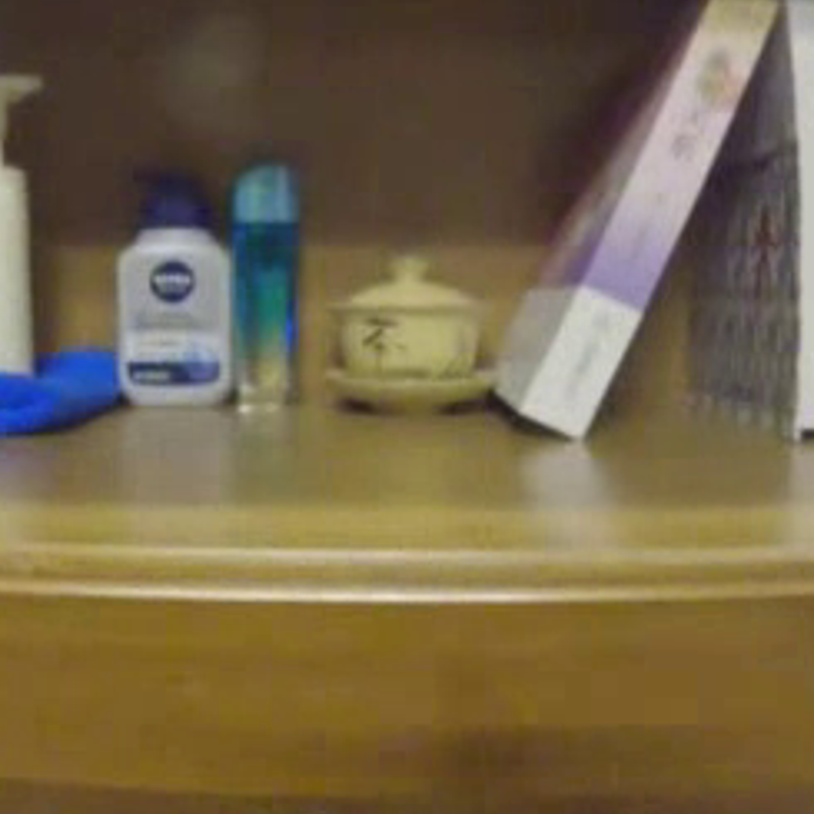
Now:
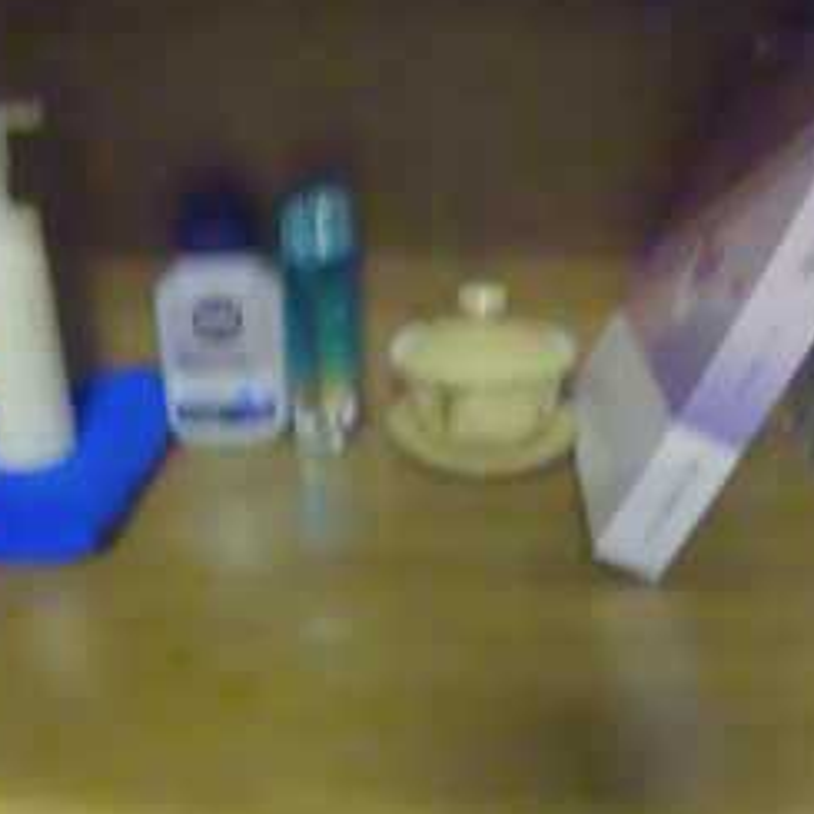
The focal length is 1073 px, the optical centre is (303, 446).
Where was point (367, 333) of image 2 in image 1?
[303, 309]
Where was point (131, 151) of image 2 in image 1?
[105, 156]
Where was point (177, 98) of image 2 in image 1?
[151, 105]
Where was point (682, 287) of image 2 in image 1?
[579, 221]
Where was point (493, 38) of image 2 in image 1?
[415, 60]
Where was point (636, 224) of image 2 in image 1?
[540, 214]
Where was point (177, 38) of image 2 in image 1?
[156, 56]
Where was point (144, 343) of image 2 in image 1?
[104, 316]
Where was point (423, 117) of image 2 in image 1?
[356, 124]
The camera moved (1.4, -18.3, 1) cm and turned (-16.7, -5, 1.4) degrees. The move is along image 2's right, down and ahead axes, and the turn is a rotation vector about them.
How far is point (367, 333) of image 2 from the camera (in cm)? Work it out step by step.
Match in image 1: (303, 309)
Lens distortion: too large to triangulate
Depth by eye ≈ 51.8 cm
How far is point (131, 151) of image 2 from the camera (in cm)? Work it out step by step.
Match in image 1: (105, 156)
Lens distortion: too large to triangulate
Depth by eye ≈ 48.8 cm
